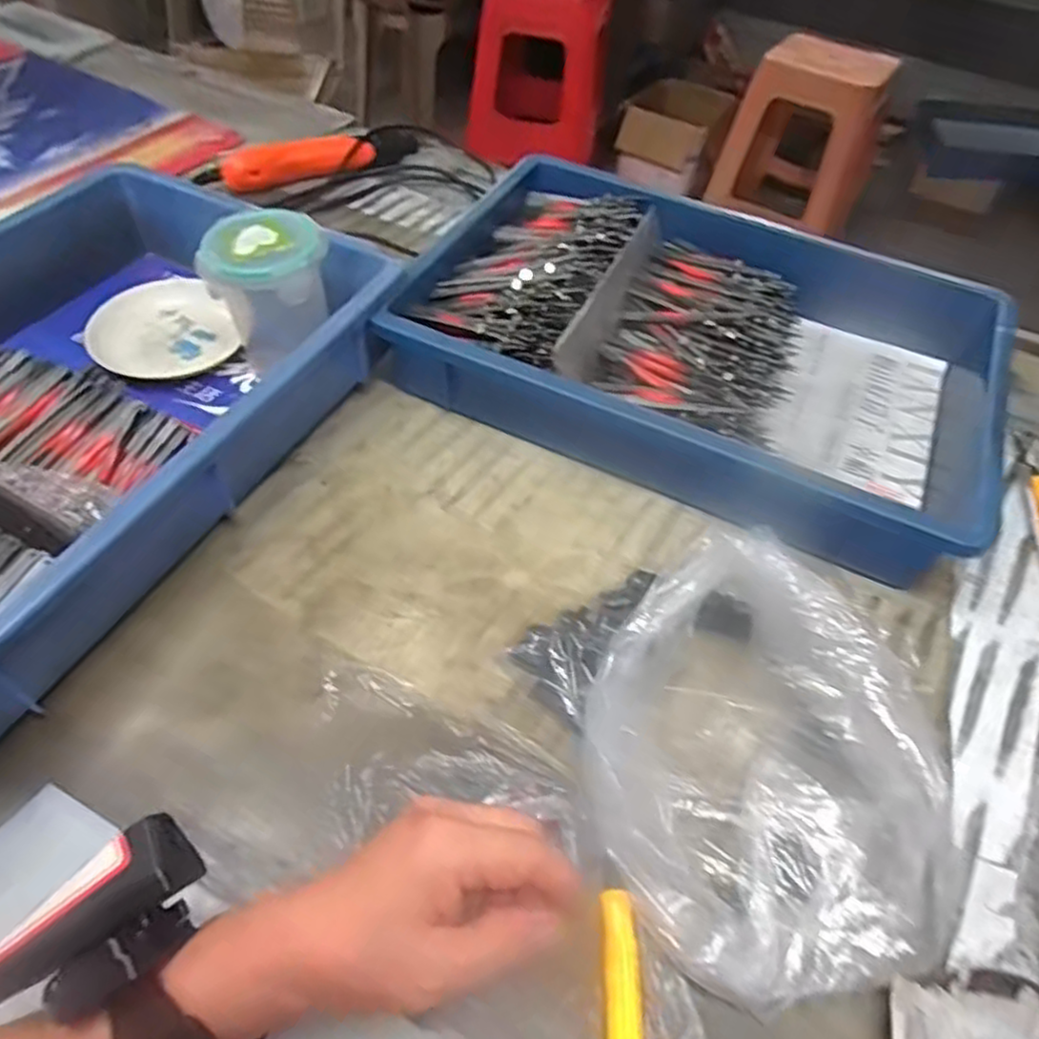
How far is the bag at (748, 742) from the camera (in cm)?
33.8
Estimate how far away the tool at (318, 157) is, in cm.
71.5
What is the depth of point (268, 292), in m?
0.472
